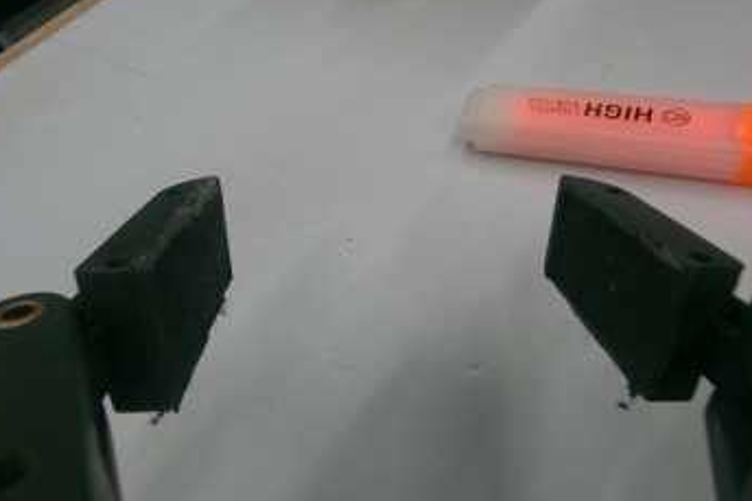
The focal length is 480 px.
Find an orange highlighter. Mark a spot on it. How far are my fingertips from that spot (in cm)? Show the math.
Where the fingertips would meet: pixel (386, 218), depth ≈ 10.8 cm
Orange highlighter: pixel (748, 145), depth ≈ 12.9 cm
Forward = object depth - fingertip depth = 12.9 - 10.8 = 2.1 cm
Right of the fingertips ≈ 10.0 cm
Down from the fingertips ≈ -2.1 cm
Straight-line distance = sqrt(forward^2 + right^2 + down^2) = sqrt(2.1^2 + 10.0^2 + (-2.1)^2) = 10.4 cm
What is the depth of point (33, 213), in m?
0.22
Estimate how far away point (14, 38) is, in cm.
132.1
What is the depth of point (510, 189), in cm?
15.6
